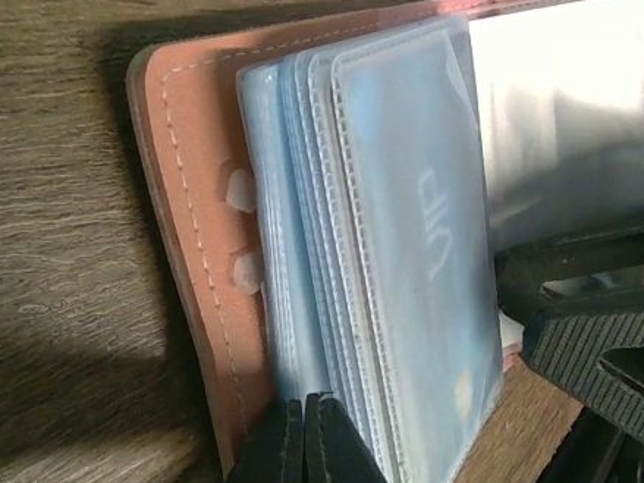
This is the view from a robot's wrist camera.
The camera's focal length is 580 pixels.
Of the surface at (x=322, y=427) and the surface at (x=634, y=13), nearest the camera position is the surface at (x=322, y=427).
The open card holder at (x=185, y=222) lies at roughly 7.7 cm from the camera.
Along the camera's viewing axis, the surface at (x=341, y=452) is 7.2 cm out.
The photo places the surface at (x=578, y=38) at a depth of 14.5 cm.
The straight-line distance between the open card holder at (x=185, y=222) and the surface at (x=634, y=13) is 13.9 cm.
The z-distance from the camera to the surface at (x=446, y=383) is 12.0 cm.
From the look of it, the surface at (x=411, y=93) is 10.1 cm from the camera.
